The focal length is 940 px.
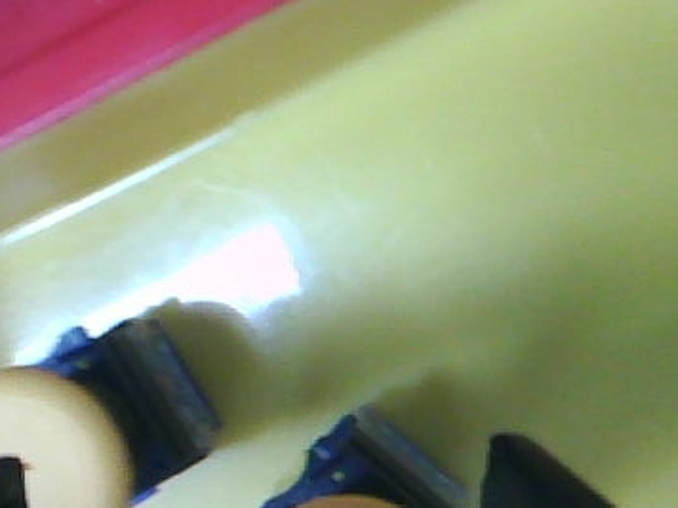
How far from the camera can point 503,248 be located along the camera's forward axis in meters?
0.22

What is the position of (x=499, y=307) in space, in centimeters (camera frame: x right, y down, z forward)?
(3.7, 1.2, 22.1)

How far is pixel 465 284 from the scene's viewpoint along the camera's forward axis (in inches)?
8.74

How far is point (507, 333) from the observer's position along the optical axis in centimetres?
22.1

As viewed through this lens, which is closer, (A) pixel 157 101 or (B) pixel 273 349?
(A) pixel 157 101

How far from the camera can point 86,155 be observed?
0.21 meters

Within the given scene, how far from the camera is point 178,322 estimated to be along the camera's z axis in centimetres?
22.8

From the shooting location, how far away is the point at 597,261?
0.719 ft

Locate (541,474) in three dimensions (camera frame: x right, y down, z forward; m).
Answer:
(0.022, 0.024, 0.104)

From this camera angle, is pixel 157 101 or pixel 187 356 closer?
pixel 157 101

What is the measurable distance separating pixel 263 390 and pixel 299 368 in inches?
0.42

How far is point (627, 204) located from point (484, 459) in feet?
0.22

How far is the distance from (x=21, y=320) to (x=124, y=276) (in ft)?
0.10

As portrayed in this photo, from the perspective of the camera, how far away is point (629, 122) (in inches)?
8.56

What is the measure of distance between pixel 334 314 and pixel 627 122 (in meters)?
0.08

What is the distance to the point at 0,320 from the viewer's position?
0.23m

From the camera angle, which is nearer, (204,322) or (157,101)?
(157,101)

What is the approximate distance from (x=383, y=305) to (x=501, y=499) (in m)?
0.12

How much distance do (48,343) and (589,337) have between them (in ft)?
0.43

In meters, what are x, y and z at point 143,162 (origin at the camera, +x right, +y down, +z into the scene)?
(-0.048, -0.022, 0.226)

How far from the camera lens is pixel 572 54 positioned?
0.714ft
